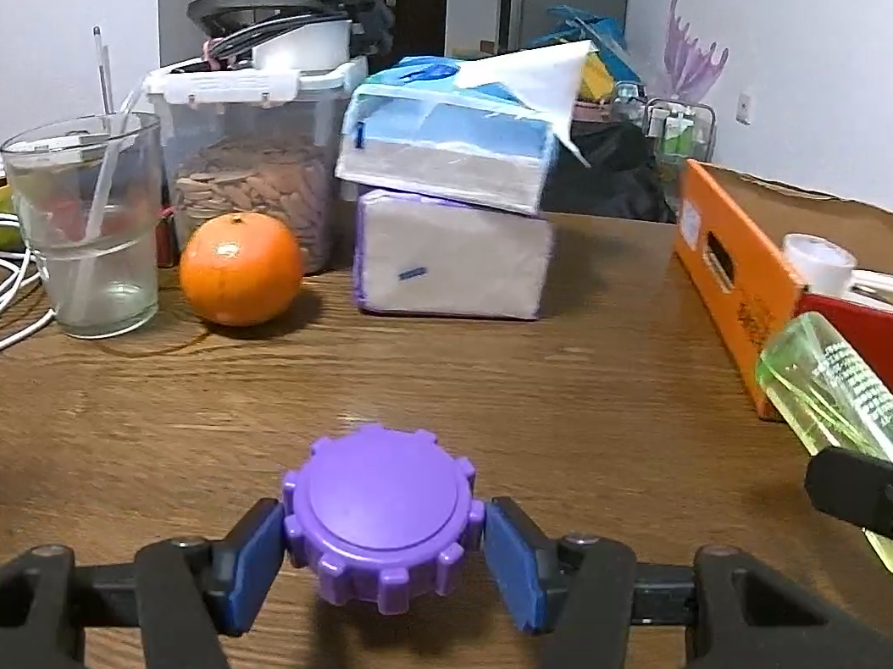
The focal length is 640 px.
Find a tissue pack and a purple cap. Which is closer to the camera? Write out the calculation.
Tissue pack: at (430, 256), depth ≈ 32.0 cm
Purple cap: at (383, 516), depth ≈ 14.5 cm
Depths: 14.5 < 32.0
Answer: purple cap
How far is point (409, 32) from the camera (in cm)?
410.6
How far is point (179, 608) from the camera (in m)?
0.082
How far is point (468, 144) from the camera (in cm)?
29.2
